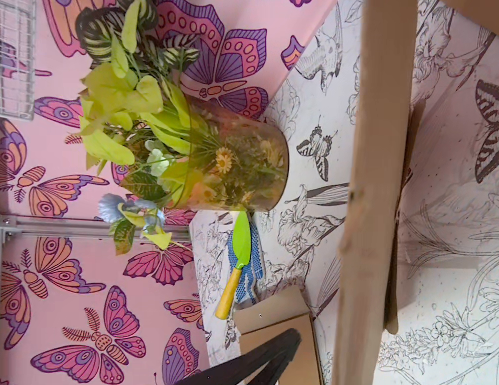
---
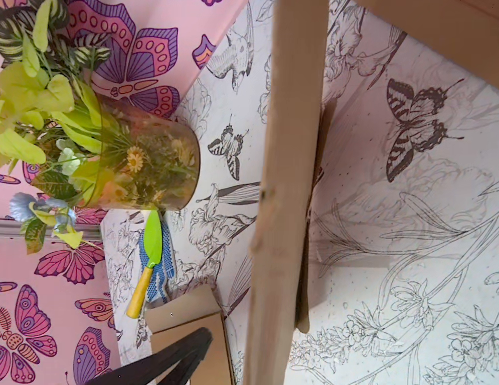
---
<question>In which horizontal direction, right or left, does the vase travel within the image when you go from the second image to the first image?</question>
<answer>Right</answer>
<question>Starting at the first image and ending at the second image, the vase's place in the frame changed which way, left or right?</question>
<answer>Left</answer>
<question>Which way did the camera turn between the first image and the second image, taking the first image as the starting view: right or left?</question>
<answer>Right</answer>
